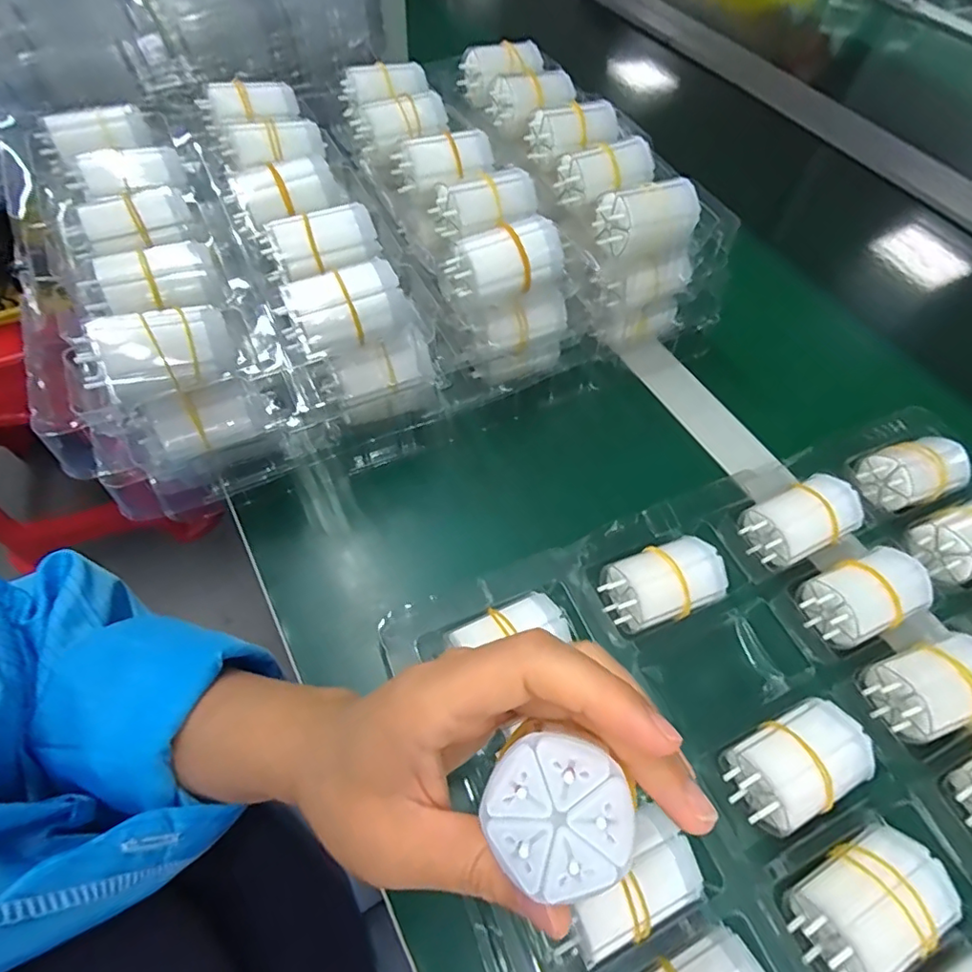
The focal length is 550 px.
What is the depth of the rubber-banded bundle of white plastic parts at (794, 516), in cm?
32.5
